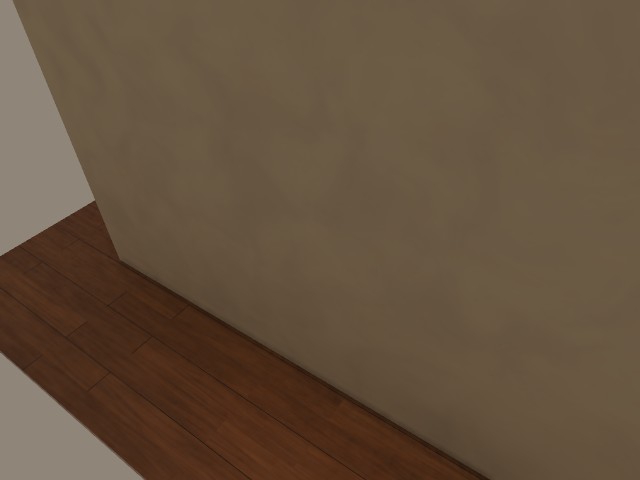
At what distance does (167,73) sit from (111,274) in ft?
5.660

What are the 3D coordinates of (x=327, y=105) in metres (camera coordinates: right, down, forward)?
(0.022, -0.403, 1.486)

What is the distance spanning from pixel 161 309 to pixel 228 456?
1028 millimetres

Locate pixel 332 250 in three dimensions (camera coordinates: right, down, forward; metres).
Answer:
(0.047, 0.040, 1.868)

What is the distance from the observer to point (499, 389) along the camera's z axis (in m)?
1.750

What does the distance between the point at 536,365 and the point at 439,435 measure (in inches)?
29.50

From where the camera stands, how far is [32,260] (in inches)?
129.42

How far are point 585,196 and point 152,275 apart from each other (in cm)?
254.9

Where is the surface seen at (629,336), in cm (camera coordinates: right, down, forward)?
(82.3, 25.7, 132.0)

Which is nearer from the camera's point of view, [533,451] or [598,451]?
[598,451]

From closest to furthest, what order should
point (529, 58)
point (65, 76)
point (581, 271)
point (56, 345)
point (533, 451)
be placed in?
point (529, 58), point (581, 271), point (533, 451), point (65, 76), point (56, 345)

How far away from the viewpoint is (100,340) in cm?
275.9

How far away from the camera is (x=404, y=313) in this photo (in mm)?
1825

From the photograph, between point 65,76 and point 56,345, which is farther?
point 56,345

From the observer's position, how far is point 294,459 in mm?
2211

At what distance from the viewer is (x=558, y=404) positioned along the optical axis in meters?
1.619

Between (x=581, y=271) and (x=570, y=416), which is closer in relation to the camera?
(x=581, y=271)

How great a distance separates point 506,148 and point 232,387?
1.838 metres

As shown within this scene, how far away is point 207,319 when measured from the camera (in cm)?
284.5

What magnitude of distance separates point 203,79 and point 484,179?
1.038 metres

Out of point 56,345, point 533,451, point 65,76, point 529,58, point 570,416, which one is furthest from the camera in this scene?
point 56,345

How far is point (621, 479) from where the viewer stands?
164.2 centimetres

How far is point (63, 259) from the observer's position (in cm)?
328.3
